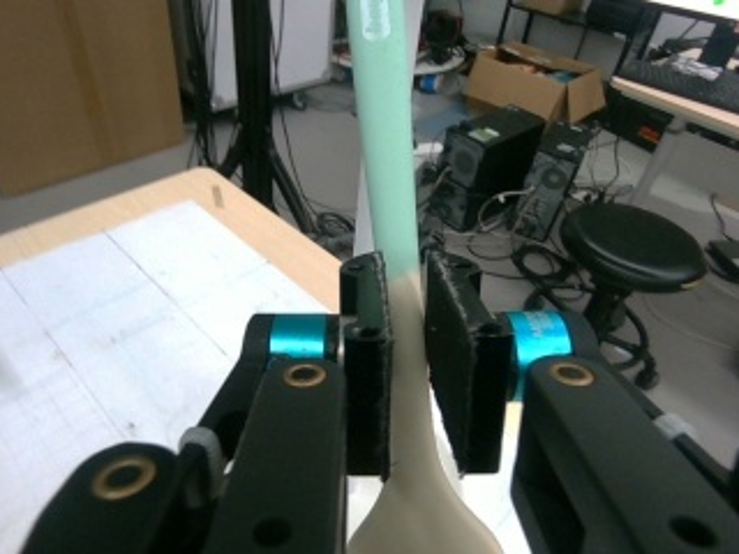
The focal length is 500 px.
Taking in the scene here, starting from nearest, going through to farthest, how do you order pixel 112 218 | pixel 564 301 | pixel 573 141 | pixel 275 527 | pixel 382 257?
pixel 275 527 → pixel 382 257 → pixel 112 218 → pixel 564 301 → pixel 573 141

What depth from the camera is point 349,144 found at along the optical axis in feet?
7.729

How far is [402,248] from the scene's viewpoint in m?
0.113

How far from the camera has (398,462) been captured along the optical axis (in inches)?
3.94

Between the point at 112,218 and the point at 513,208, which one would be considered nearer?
the point at 112,218

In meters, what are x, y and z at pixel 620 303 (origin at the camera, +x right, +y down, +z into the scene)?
(0.606, 0.064, 1.231)

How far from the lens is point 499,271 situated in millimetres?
1737

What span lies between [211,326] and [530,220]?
59.57 inches

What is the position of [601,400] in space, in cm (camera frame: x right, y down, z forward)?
(2.9, 1.5, 6.3)

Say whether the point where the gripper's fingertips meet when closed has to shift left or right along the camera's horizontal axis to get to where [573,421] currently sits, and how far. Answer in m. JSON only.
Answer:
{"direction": "right", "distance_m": 0.019}

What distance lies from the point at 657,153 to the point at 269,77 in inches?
50.39

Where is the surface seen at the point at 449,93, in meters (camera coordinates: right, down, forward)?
(0.461, -1.068, 2.930)

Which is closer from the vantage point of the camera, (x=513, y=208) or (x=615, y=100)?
(x=513, y=208)

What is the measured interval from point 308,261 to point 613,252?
69.6cm

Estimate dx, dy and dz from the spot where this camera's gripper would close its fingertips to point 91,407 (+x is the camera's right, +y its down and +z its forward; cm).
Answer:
(-27.1, 11.6, 35.4)

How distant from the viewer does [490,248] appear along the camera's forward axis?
1.831 meters

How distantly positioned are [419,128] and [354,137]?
1.155 ft

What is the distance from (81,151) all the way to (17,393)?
5.510ft

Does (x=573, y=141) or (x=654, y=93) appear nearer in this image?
(x=654, y=93)

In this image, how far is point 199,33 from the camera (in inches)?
62.12

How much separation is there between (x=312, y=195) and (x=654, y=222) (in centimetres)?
123.0

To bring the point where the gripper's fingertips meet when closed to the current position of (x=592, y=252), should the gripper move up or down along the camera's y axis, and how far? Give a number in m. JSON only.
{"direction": "up", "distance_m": 0.059}

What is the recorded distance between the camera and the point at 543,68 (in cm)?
259.6

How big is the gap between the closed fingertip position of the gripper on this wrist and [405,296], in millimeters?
5

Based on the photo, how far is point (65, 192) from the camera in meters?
1.811

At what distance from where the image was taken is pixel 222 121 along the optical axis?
2.343m

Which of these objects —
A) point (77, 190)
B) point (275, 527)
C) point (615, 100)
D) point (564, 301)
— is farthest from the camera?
point (615, 100)
